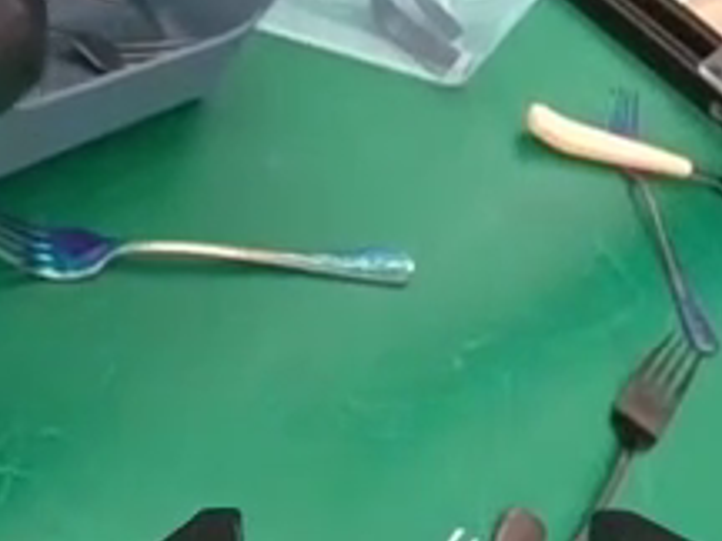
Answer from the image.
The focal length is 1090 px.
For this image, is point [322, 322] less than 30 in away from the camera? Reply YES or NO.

YES

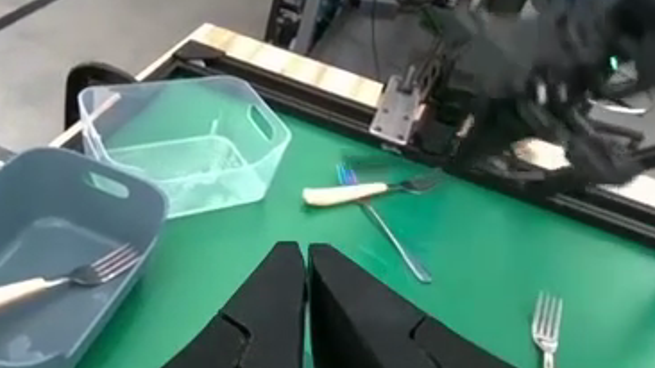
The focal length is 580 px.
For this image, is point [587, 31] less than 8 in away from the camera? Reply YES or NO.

NO

